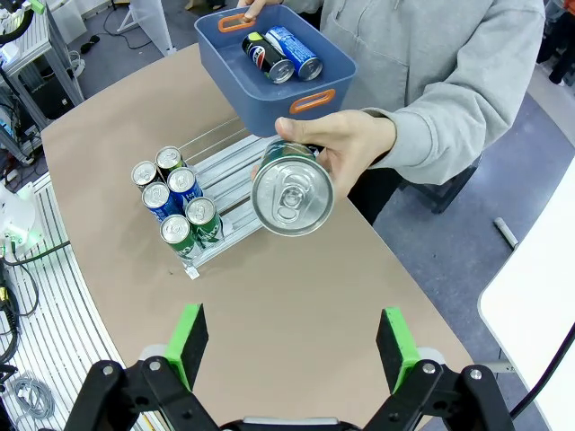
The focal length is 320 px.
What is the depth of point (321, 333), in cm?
60.7
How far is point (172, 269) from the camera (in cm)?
63.7
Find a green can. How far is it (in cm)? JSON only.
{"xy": [202, 215], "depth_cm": 53.4}
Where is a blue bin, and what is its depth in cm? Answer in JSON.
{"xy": [260, 101], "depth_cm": 42.2}
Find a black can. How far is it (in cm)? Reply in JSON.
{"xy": [276, 66], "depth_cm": 51.2}
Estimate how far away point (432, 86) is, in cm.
46.2
